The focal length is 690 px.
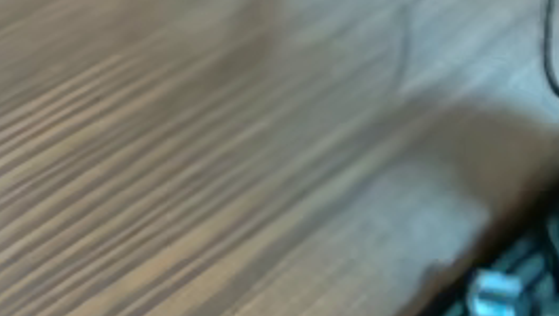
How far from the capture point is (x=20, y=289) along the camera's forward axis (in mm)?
320

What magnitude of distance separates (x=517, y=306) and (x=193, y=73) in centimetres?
24.3

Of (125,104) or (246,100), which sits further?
(246,100)

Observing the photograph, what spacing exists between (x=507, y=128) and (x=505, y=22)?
0.227 ft

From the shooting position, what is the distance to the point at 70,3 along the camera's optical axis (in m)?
0.318

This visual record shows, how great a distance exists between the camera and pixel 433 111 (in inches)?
16.40

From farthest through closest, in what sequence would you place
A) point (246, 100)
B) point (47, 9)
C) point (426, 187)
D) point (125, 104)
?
point (426, 187), point (246, 100), point (125, 104), point (47, 9)

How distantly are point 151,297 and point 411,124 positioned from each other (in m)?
0.179

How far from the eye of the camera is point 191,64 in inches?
13.64

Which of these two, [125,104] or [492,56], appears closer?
[125,104]

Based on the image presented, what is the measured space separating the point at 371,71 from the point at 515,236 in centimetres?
15.2

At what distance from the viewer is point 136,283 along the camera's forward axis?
0.344m

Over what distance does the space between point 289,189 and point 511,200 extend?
0.166 m

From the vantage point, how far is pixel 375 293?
16.13 inches

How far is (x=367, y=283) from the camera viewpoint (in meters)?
0.406

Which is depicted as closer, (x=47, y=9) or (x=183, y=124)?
(x=47, y=9)

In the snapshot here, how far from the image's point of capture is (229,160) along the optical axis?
0.360m

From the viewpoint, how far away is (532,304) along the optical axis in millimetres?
432

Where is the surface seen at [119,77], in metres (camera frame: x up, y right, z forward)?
(0.039, -0.076, 0.331)

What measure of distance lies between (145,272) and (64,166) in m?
0.066

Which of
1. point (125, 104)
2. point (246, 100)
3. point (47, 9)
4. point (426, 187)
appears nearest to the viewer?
point (47, 9)

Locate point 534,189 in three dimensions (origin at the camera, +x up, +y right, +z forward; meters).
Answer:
(-0.021, 0.172, 0.460)

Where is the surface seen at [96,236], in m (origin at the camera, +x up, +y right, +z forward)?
(-0.036, -0.086, 0.333)
